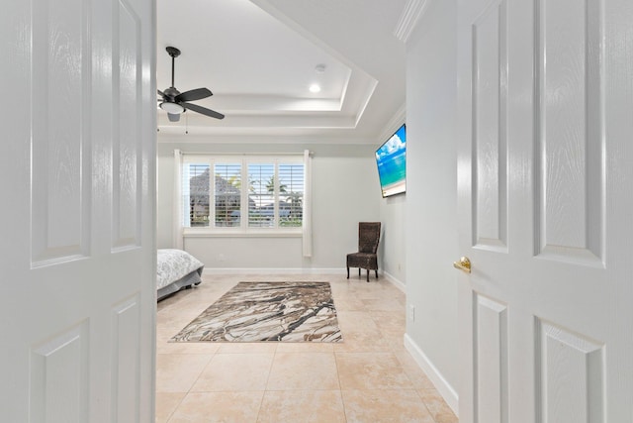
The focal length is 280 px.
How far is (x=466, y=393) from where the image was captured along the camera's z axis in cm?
110

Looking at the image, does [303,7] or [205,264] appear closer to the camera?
[303,7]

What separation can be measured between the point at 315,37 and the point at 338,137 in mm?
3042

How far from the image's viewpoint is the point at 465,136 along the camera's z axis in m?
1.12

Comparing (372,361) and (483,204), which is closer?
(483,204)

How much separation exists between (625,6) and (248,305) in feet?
11.8

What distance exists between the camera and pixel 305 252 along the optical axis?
5414 millimetres

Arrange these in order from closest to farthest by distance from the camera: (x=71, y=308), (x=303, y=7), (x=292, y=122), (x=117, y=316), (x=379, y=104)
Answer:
(x=71, y=308)
(x=117, y=316)
(x=303, y=7)
(x=379, y=104)
(x=292, y=122)

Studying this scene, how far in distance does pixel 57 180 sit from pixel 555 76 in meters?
1.26

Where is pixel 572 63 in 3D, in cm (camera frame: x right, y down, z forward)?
(62, -35, 69)

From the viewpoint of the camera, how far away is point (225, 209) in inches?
219

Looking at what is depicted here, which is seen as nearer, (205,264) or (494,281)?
(494,281)

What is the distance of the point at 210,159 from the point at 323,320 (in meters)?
3.98

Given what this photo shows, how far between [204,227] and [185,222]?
0.37 metres

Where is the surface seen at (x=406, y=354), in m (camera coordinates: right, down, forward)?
(0.70, 1.11, 2.22)

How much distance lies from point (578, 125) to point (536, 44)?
11.0 inches

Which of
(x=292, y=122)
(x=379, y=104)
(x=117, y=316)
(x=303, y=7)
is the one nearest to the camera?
(x=117, y=316)

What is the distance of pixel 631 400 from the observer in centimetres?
56

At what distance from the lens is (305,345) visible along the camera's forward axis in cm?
238

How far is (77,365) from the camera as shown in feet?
2.44

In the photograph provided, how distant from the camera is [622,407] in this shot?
0.58 m

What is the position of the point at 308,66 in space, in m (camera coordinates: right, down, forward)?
(-0.11, -1.82, 3.58)

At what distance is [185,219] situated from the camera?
5.51 m
